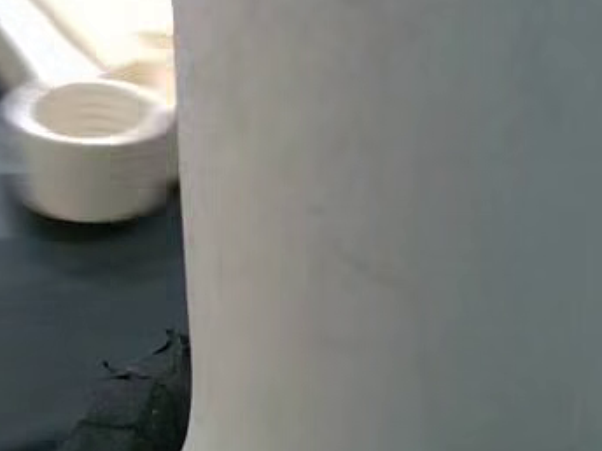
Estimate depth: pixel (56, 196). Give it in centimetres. 27 cm
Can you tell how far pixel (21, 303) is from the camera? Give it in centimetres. 24 cm
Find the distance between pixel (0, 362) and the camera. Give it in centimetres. 21 cm
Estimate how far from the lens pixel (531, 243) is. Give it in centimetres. 5 cm
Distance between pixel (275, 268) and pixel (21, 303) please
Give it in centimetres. 20 cm
